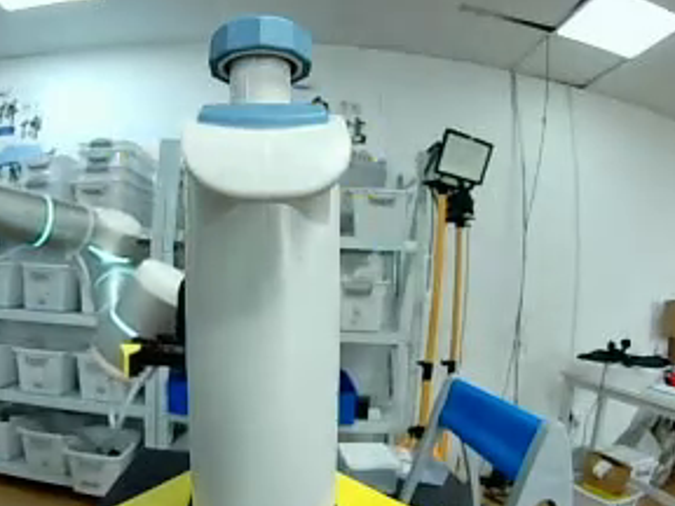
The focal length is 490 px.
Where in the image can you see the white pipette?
(261, 289)

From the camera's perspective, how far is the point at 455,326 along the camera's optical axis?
2412 mm

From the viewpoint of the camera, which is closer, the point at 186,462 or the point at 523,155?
the point at 186,462

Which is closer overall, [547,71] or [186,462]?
[186,462]

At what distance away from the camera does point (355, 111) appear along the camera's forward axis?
2851mm

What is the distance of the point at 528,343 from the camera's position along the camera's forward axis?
9.485 ft

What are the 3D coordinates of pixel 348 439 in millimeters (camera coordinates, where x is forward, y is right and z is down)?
(2579, 76, 1014)

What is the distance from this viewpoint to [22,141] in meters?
2.583

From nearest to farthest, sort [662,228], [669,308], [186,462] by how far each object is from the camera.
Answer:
[186,462] < [669,308] < [662,228]

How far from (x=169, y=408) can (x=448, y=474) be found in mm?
1514

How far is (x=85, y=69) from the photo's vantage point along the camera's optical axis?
105.36 inches

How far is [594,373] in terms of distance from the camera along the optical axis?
234.3 cm

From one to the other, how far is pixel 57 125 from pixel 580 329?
3.553m

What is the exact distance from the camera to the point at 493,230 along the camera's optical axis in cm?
289.4

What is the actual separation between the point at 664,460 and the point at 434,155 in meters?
2.424

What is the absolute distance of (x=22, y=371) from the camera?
202.1 centimetres

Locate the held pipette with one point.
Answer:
(268,453)

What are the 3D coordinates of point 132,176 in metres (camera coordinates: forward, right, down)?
(2.231, -0.979, -0.385)

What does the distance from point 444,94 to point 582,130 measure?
3.442 feet
